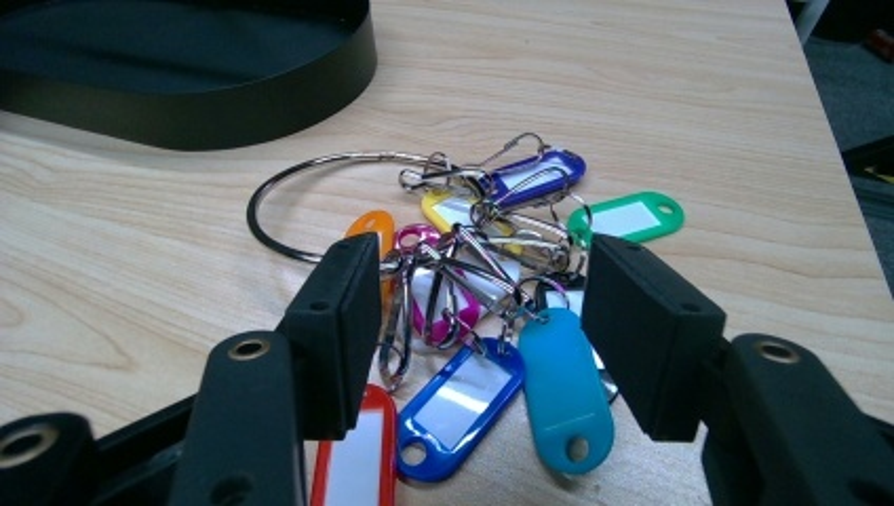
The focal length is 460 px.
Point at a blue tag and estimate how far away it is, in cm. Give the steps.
Pixel: (572, 426)
Opposite edges: (527, 402), (600, 381)
Apparent size = √((600 − 527)² + (402 − 381)²) = 76 px
True size ≈ 2.1 cm
Distance = focal length × true size / apparent size = 460 × 2.1 / 76 = 12.7 cm
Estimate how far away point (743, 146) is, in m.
0.209
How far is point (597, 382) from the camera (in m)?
0.122
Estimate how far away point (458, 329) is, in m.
0.140
